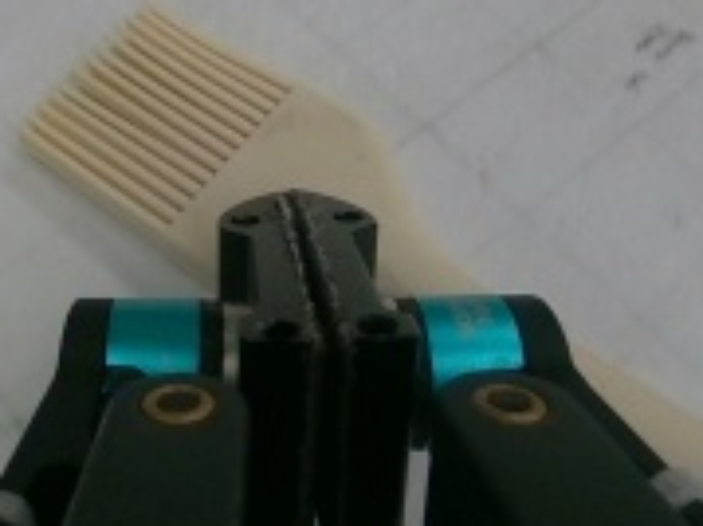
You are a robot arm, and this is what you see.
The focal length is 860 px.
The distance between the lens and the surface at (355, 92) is 13 centimeters.
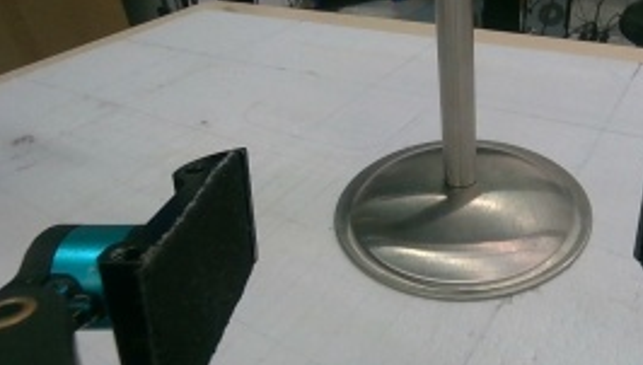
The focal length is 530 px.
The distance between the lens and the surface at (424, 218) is 29 centimeters.
